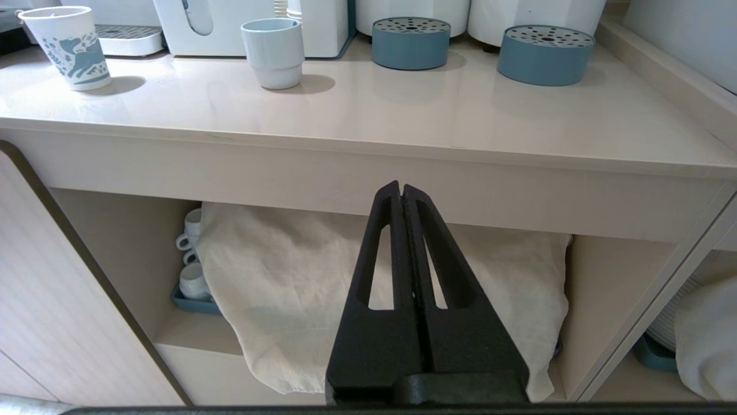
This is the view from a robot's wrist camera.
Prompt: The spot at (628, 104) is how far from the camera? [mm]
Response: 465

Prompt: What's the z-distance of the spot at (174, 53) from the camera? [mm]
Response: 627

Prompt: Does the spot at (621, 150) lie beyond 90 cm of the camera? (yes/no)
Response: no

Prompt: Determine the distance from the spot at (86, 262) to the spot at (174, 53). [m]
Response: 0.379

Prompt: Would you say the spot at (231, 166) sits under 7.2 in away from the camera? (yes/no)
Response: no

